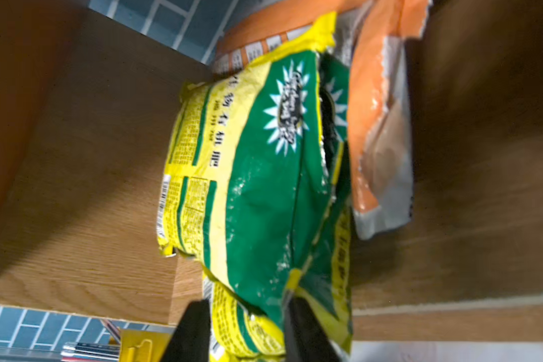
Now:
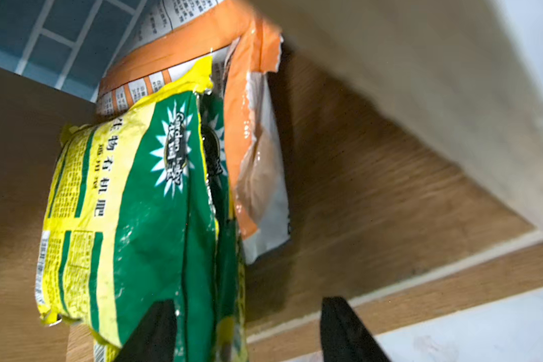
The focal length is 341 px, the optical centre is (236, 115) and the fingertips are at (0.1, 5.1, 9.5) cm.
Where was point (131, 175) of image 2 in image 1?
[245, 131]
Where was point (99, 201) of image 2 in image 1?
[214, 152]
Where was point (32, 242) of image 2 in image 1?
[150, 184]
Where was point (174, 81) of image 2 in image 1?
[292, 40]
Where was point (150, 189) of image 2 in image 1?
[263, 145]
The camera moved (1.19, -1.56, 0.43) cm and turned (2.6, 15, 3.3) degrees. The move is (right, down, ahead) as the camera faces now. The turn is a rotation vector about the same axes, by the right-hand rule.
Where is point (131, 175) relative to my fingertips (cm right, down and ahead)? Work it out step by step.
Match in image 1: (245, 131)
Lens distortion: small, but non-square pixels can throw off triangulation
Estimated depth ≈ 14.2 cm
Right of the camera ≈ -4.4 cm
Down from the camera ≈ 2.3 cm
From the fingertips = (right, down, depth) - fingertips = (-4.4, 2.3, 14.2) - (0.1, 5.1, 9.5) = (-4.5, -2.8, 4.7) cm
Is that point where the fingertips would close? no
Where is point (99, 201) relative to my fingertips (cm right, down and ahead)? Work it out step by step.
Match in image 1: (214, 152)
Lens distortion: small, but non-square pixels can throw off triangulation
Estimated depth ≈ 15.0 cm
Right of the camera ≈ -6.1 cm
Down from the camera ≈ 3.5 cm
From the fingertips = (right, down, depth) - fingertips = (-6.1, 3.5, 15.0) - (0.1, 5.1, 9.5) = (-6.2, -1.6, 5.5) cm
Is that point where the fingertips would close? no
